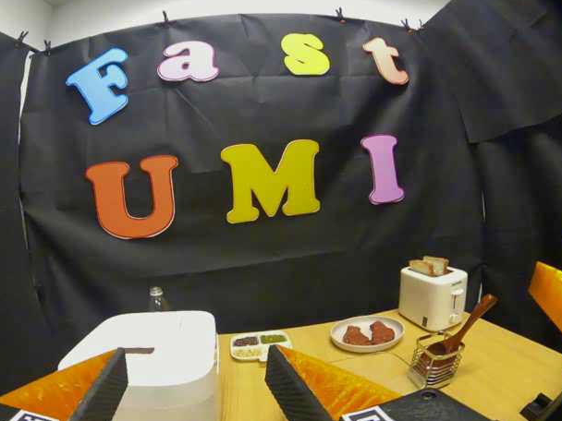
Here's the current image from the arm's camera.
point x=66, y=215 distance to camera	76.9 cm
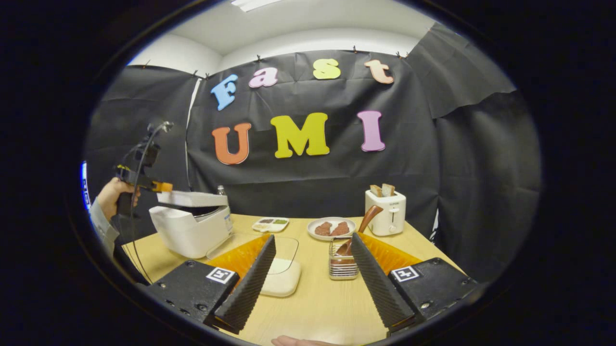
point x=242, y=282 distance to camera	6.1 cm
